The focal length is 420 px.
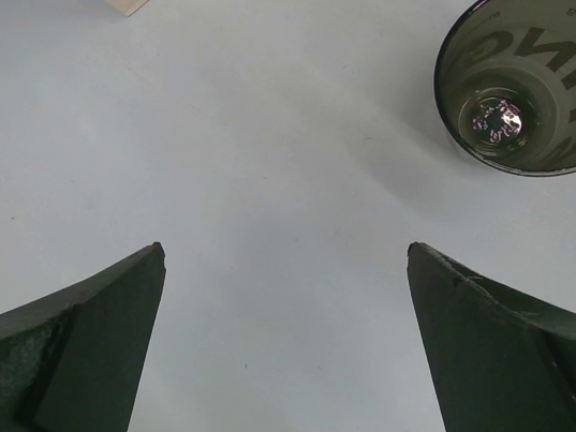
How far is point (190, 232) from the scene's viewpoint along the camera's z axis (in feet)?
1.071

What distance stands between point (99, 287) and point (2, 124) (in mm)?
363

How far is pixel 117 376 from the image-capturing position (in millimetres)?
111

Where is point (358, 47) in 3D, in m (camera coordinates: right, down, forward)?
(0.050, -0.119, 0.293)

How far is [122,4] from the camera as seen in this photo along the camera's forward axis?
32.8 cm

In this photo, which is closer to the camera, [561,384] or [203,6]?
[561,384]

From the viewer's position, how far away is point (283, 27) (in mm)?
308

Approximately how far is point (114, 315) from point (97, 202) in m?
0.270

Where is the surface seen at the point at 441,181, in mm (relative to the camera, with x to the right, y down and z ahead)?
(102, -23, 278)

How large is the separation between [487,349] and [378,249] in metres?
0.198

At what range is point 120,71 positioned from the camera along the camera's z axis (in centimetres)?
34.5

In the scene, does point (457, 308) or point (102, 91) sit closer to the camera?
point (457, 308)

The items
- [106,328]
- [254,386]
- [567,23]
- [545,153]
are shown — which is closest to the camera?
[106,328]

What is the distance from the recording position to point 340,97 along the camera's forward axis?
0.296 metres

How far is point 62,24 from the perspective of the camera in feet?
1.188

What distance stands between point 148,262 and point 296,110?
20.0 centimetres

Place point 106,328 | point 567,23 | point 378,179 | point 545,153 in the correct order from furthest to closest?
1. point 378,179
2. point 545,153
3. point 567,23
4. point 106,328

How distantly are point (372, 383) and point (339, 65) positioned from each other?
223mm

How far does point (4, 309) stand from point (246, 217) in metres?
0.245

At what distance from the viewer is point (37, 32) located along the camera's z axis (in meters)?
0.370

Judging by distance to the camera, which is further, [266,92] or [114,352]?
[266,92]

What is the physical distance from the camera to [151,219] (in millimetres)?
336

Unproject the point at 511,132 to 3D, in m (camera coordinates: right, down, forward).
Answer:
(0.142, -0.053, 0.263)
